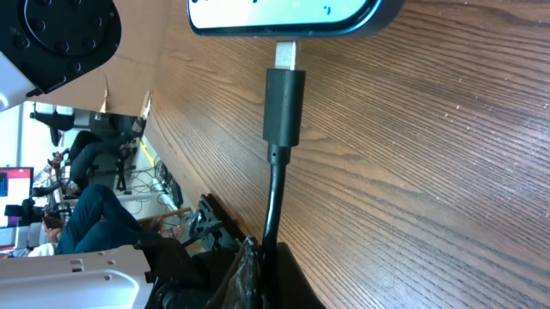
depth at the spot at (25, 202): 223.3 cm
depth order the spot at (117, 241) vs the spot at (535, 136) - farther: the spot at (117, 241)
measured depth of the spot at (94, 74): 72.1 cm
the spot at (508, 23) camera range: 21.4 cm
